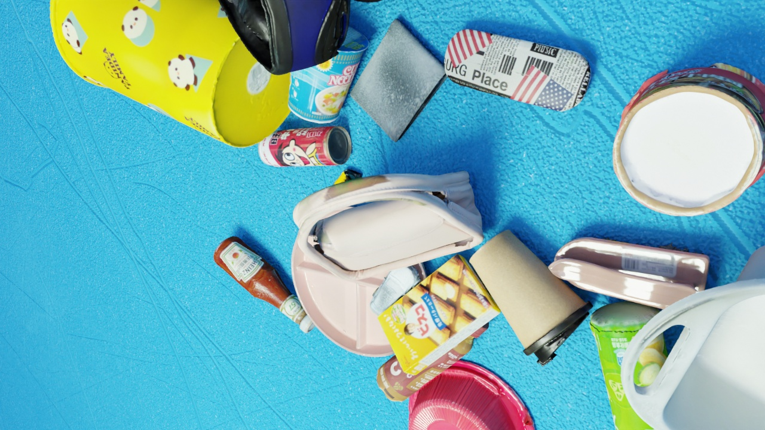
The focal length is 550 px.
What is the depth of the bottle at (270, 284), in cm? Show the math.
Edges: (220, 244), (314, 325)
True size across the view: about 20.2 cm
Apparent size = sqrt((314 - 220)^2 + (325 - 244)^2) = 124 px
Distance from the camera = focal length * true size / apparent size = 550 * 20.2 / 124 = 89.6 cm
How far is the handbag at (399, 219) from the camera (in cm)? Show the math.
Edges: (296, 243), (474, 199)
True size across the view: about 20.3 cm
Apparent size = sqrt((474 - 296)^2 + (243 - 199)^2) = 183 px
Distance from the camera = focal length * true size / apparent size = 550 * 20.3 / 183 = 61.0 cm
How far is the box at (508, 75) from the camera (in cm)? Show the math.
Edges: (445, 51), (587, 86)
True size across the view: about 15.8 cm
Apparent size = sqrt((587 - 445)^2 + (86 - 51)^2) = 146 px
Distance from the camera = focal length * true size / apparent size = 550 * 15.8 / 146 = 59.5 cm
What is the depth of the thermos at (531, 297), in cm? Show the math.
Edges: (474, 253), (568, 337)
True size across the view: about 14.5 cm
Apparent size = sqrt((568 - 474)^2 + (337 - 253)^2) = 126 px
Distance from the camera = focal length * true size / apparent size = 550 * 14.5 / 126 = 63.3 cm
